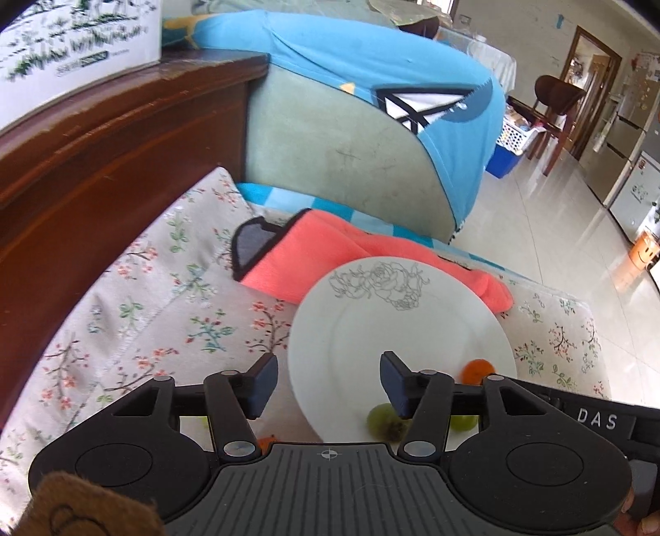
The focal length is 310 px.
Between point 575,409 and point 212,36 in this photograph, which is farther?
point 212,36

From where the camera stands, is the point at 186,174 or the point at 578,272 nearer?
the point at 186,174

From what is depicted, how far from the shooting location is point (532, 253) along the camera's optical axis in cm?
105.2

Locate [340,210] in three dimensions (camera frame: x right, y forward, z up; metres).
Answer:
(0.013, 0.402, 0.100)

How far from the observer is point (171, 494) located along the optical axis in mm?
43

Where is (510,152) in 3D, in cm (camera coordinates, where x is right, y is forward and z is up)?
(97.4, 135.4, 71.9)

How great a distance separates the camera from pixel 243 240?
318 mm

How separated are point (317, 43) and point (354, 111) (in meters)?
0.098

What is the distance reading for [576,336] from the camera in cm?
31.6

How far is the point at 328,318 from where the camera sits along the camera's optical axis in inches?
9.77

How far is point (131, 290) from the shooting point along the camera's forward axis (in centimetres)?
22.6

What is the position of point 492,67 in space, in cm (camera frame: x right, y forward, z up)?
(116.8, 158.4, 157.7)

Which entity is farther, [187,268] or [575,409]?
[187,268]

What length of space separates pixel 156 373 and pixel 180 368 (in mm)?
21

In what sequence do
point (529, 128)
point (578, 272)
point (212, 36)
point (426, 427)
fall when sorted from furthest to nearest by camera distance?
point (529, 128) → point (578, 272) → point (212, 36) → point (426, 427)

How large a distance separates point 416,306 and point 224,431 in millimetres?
239

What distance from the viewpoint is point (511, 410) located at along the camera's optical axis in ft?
0.248

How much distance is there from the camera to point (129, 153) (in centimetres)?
19.9

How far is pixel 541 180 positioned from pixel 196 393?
8.110 feet

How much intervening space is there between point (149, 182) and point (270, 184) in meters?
0.212

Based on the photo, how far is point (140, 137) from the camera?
0.202 m

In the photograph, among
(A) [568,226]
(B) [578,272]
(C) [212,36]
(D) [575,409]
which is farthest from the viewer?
(A) [568,226]

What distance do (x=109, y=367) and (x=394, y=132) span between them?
1.231 ft
